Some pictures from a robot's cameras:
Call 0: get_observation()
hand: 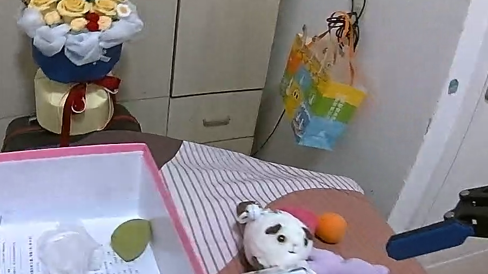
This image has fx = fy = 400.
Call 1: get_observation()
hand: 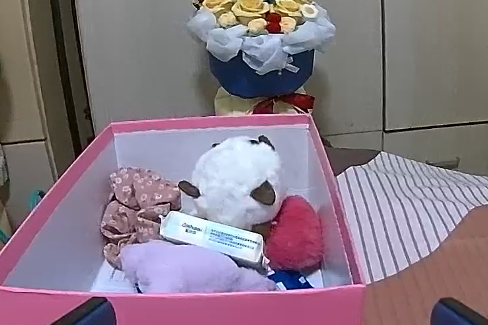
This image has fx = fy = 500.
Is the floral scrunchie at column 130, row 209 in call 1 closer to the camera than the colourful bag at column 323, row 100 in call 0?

Yep

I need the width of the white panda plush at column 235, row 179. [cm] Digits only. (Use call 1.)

7.1

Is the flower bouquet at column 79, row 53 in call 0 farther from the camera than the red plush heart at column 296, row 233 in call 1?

Yep

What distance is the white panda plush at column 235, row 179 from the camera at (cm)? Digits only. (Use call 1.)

36.8

